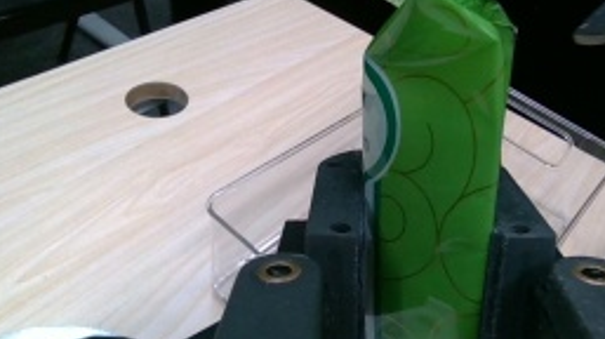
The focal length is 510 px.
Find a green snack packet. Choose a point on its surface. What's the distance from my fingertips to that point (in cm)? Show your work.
Where the fingertips would meet: at (419, 207), depth ≈ 11.2 cm
Green snack packet: at (439, 57), depth ≈ 7.5 cm
Ahead = object depth − fingertip depth = 7.5 − 11.2 = -3.7 cm
Right of the fingertips ≈ 0.0 cm
Down from the fingertips ≈ -2.3 cm
Total distance = √(ahead² + right² + down²) = √((-3.7)² + 0.0² + (-2.3)²) = 4.4 cm
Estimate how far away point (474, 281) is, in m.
0.09
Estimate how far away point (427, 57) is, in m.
0.08
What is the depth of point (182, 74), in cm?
46.0
